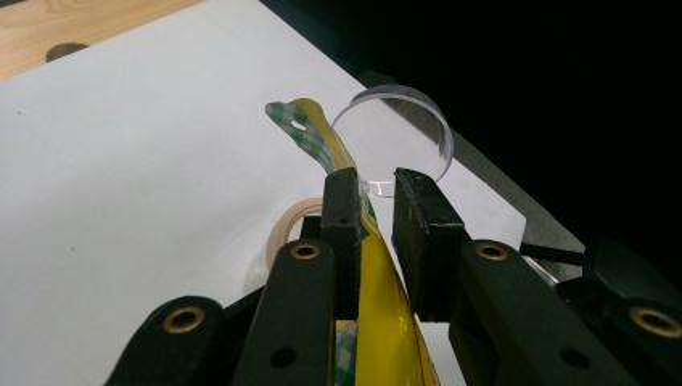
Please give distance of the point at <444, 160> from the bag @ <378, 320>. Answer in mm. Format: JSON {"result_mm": 156}
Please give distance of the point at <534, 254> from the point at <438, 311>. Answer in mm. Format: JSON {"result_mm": 1491}
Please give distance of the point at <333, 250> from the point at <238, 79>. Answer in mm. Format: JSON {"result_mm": 363}
